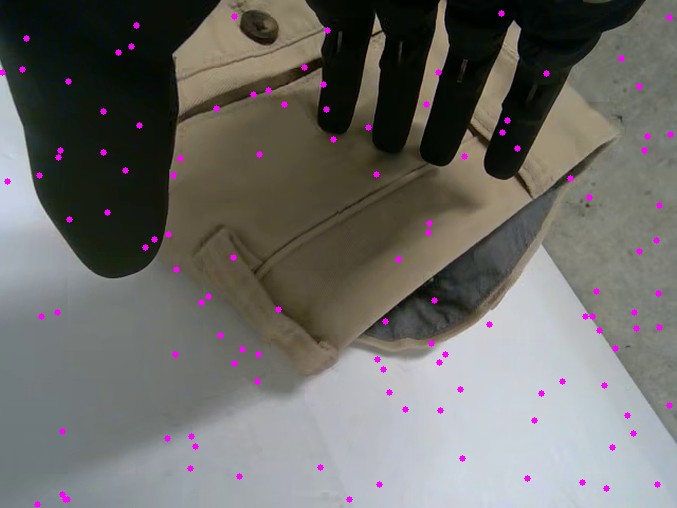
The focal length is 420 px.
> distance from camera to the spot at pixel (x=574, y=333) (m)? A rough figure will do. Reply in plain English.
Around 0.47 metres.
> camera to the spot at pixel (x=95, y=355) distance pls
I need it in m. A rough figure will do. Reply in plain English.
0.12 metres or so.
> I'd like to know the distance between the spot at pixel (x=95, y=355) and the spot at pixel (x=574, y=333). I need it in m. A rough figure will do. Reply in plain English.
Straight line: 0.49 metres.
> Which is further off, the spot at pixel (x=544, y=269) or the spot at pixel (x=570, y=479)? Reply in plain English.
The spot at pixel (x=544, y=269).
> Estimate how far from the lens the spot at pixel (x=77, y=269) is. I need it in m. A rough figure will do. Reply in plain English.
Maybe 0.13 metres.
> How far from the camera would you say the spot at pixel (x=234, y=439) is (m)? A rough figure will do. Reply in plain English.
That's 0.13 metres.
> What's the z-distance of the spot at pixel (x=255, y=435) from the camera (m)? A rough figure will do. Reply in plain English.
0.14 metres, roughly.
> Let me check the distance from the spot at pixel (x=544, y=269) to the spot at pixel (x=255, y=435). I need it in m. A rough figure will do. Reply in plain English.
roughly 0.49 metres
